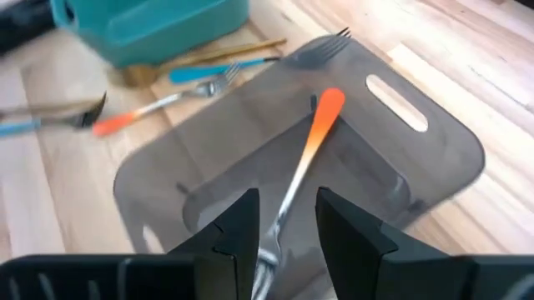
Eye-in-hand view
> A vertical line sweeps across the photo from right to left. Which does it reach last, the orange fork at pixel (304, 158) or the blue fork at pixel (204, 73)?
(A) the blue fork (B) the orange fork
A
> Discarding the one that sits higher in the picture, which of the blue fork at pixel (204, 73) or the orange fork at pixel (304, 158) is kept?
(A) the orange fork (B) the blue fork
A
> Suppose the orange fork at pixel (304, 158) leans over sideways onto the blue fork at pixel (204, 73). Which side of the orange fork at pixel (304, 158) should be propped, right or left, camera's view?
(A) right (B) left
B
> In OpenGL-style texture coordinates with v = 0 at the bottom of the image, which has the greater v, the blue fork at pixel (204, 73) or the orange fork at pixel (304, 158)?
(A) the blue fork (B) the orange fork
A
